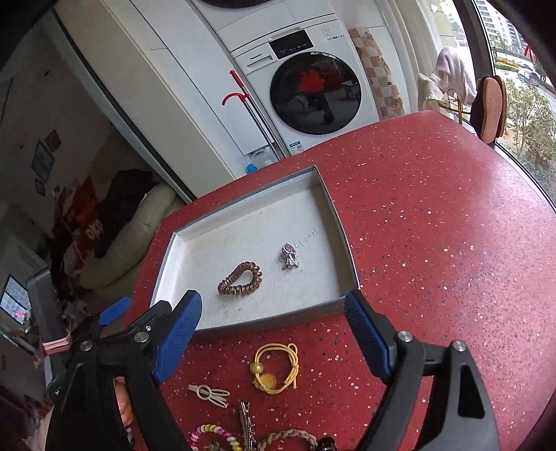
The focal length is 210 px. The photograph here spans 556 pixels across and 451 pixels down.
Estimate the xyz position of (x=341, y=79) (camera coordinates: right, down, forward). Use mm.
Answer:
(365, -824, 852)

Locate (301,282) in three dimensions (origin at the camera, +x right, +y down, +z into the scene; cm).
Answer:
(3.2, 4.9, 22.9)

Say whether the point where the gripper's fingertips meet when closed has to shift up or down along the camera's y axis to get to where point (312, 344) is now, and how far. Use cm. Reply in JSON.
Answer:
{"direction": "down", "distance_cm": 6.6}

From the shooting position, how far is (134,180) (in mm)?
1124

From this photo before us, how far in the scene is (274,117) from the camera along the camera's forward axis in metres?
1.042

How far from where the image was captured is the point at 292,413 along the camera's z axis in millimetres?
145

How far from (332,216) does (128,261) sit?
43.29 inches

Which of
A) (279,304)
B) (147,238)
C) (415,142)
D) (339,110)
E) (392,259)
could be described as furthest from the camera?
(339,110)

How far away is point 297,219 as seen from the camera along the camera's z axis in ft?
0.964

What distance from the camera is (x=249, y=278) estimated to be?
267 mm

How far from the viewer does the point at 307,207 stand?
30.0 cm

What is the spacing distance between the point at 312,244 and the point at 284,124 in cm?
103.9

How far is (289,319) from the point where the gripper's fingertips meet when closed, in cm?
7.3

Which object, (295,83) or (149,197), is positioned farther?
(149,197)

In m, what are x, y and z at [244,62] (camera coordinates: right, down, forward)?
(-0.137, -0.875, 0.802)

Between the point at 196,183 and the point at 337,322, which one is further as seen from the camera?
the point at 196,183

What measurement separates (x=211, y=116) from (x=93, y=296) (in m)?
1.541

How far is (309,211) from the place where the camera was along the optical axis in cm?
29.4

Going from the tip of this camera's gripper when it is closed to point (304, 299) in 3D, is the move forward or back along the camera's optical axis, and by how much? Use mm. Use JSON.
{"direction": "forward", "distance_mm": 85}

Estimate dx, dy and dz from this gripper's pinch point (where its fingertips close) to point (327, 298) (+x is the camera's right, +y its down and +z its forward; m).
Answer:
(0.055, 0.025, 0.074)

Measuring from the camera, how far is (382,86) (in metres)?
0.870

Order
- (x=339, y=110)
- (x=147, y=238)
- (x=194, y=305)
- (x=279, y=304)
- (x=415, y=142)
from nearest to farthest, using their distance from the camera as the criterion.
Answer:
(x=194, y=305)
(x=279, y=304)
(x=415, y=142)
(x=147, y=238)
(x=339, y=110)

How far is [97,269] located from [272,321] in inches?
54.21

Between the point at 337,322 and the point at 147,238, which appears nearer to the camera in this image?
the point at 337,322

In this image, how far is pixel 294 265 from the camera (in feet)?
0.809

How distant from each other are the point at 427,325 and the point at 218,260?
0.945 ft

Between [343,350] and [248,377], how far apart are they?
0.101 metres
